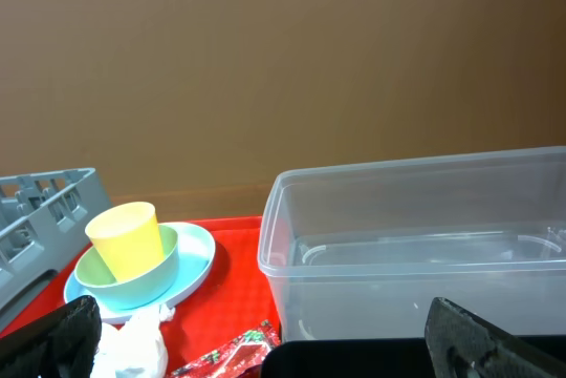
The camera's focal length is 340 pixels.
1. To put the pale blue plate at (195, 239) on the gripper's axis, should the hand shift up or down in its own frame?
It's down in the gripper's frame.
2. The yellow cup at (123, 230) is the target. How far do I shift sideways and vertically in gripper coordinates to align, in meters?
Move 0.145 meters to the left and 0.114 meters down.
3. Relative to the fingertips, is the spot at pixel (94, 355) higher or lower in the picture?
In the picture, the spot at pixel (94, 355) appears lower than the fingertips.
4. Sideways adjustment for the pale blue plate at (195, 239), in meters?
Approximately 0.091 meters to the left.
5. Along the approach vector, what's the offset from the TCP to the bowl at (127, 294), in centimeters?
Around 19.8 centimeters to go.
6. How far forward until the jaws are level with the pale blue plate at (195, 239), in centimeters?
Something like 30.6 centimeters.
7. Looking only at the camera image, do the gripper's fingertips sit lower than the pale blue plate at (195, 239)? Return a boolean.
True.
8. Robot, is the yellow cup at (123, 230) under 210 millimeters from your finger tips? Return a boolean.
false
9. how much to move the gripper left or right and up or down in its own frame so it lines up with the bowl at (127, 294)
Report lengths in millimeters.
In gripper coordinates, pointing the fingers straight at the bowl at (127, 294) calls for a shift of 140 millimeters to the left and 172 millimeters down.
